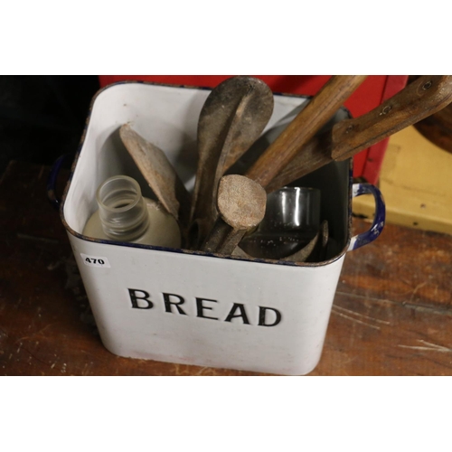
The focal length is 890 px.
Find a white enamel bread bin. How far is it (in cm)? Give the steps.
Pixel: (199, 280)
Opposite edges: (85, 131), (313, 367)
Span in pixels = √((313 − 85)² + (367 − 131)²) = 328 px
Actual span ≈ 37.6 cm
Distance = focal length × actual span ÷ span in pixels = 890 × 37.6 ÷ 328 = 102.0 cm
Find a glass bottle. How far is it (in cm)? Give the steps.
Pixel: (131, 216)
Opposite edges: (96, 199), (180, 238)
Span in pixels = √((180 − 96)² + (238 − 199)²) = 93 px
Actual span ≈ 10.8 cm
Distance = focal length × actual span ÷ span in pixels = 890 × 10.8 ÷ 93 = 103.4 cm
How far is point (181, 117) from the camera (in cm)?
109.8
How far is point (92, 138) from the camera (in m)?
1.038
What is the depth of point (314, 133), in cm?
101.7
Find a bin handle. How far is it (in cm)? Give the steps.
Pixel: (376, 220)
Opposite edges: (365, 244), (372, 185)
Span in pixels = √((372 − 365)² + (244 − 185)²) = 59 px
Actual span ≈ 6.6 cm
Distance = focal length × actual span ÷ span in pixels = 890 × 6.6 ÷ 59 = 99.6 cm
